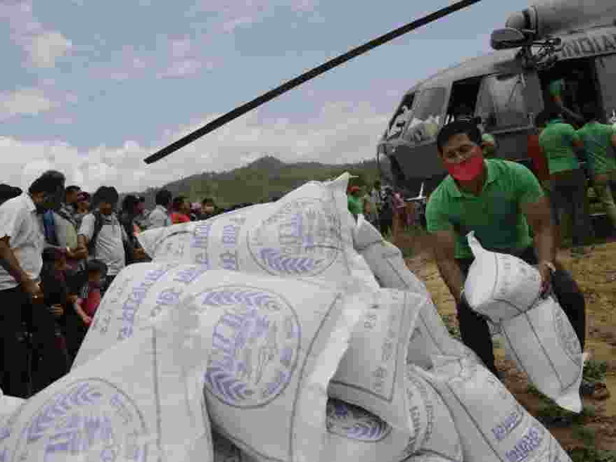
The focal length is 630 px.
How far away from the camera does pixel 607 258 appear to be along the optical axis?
19.6 ft

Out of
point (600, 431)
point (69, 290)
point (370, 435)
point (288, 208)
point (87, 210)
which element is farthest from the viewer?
point (87, 210)

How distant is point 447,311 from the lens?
5.22 meters

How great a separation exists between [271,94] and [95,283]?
2.79 m

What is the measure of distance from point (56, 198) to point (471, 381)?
2.96m

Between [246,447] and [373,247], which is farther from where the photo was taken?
[373,247]

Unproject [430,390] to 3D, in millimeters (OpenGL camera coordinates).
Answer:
(372, -487, -1931)

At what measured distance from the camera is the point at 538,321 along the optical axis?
2432 mm

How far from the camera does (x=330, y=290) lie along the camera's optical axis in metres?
1.74

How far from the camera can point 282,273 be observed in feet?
6.63

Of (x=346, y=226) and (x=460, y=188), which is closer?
(x=346, y=226)

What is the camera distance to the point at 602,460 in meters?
2.47

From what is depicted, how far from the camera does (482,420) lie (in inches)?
77.2

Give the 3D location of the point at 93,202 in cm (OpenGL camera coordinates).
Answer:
(-177, 24, -527)

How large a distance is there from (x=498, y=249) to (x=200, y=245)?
4.91 ft

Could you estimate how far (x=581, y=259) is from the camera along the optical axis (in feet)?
20.0

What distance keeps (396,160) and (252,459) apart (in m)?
7.08

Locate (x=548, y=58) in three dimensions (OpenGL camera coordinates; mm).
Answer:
(2809, 2023, -7397)

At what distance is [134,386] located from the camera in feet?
4.68

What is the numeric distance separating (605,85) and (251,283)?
718cm

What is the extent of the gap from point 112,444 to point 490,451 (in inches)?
46.5

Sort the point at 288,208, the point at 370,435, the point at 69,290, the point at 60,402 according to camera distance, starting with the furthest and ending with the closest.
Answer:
the point at 69,290 → the point at 288,208 → the point at 370,435 → the point at 60,402

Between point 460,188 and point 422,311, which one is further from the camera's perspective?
point 460,188
